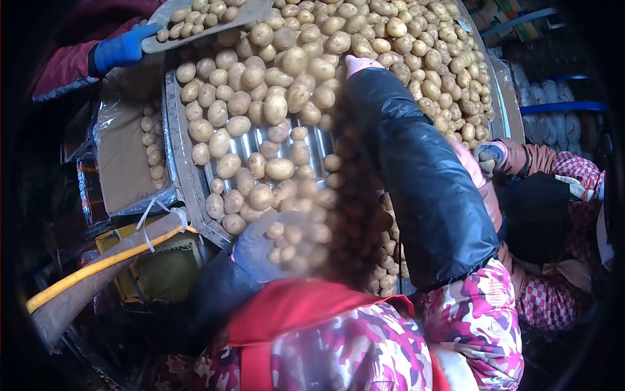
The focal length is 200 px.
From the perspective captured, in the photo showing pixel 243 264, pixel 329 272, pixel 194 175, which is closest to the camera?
pixel 243 264

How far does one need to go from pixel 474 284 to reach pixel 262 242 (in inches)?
11.46

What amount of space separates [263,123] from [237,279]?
0.910 feet

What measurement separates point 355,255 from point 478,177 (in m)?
0.327

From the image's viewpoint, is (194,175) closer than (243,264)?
No

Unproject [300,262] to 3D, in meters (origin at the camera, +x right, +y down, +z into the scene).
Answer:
(-0.036, 0.142, 0.438)

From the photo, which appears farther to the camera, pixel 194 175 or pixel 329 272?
pixel 329 272

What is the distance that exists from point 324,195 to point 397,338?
29.3 centimetres

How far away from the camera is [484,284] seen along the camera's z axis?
0.421 feet

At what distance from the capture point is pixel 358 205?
41.6 cm

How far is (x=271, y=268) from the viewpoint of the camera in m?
0.308

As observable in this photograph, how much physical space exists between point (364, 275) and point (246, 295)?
31.3cm

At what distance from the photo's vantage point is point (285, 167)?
14.29 inches

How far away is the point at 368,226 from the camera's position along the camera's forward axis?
44.0 centimetres

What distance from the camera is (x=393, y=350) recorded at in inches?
4.72

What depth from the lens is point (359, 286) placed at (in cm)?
48.1

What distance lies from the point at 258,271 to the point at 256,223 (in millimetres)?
78

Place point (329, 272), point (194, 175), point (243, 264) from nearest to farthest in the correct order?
point (243, 264)
point (194, 175)
point (329, 272)

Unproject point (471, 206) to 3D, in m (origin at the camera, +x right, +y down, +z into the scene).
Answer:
(0.159, 0.007, 0.160)

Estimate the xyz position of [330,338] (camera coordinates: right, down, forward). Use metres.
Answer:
(0.012, 0.123, 0.147)

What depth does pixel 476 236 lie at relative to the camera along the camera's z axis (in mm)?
148

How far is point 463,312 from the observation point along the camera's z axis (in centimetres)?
12.7
